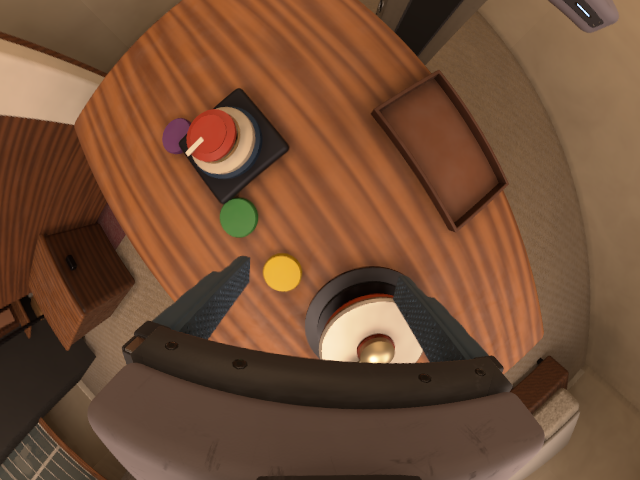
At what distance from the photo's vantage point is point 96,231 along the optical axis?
1.022 meters

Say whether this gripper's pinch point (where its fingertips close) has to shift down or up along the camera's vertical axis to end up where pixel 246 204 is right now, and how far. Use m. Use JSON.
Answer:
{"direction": "up", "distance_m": 0.085}

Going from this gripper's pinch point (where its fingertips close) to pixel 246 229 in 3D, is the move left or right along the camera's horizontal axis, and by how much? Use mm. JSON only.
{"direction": "left", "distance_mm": 111}

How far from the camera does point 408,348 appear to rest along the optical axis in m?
0.321

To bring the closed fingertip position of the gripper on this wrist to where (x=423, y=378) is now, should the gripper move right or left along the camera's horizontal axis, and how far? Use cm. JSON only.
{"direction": "right", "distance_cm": 3.0}

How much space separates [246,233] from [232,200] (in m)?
0.053

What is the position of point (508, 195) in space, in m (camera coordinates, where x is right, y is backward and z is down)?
(1.060, -1.063, -0.250)

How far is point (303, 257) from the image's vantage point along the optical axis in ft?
1.196

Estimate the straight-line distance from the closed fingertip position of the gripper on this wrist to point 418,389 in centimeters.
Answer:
14.9

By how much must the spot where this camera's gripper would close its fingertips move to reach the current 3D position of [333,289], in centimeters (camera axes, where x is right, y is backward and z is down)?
(1.7, -15.9, 4.1)

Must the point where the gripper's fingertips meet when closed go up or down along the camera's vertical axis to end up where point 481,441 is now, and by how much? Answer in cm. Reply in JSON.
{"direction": "down", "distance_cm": 1.7}

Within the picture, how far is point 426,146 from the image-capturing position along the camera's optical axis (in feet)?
1.067

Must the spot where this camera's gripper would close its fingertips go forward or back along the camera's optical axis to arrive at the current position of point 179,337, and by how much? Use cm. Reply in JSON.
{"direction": "back", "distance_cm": 13.7}

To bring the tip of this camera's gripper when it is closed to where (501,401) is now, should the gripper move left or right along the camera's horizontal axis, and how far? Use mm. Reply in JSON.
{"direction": "right", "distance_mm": 53}

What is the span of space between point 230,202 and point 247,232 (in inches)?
2.01

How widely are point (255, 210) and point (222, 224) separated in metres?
0.056

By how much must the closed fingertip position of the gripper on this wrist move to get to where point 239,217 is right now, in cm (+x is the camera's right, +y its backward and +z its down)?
(-12.0, -13.4, -6.7)

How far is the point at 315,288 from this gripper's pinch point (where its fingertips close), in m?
0.175

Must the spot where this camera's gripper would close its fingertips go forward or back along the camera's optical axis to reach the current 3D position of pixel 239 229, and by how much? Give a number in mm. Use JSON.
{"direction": "forward", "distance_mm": 139}

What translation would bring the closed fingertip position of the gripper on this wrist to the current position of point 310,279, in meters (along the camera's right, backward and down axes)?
(-0.018, -0.166, 0.027)
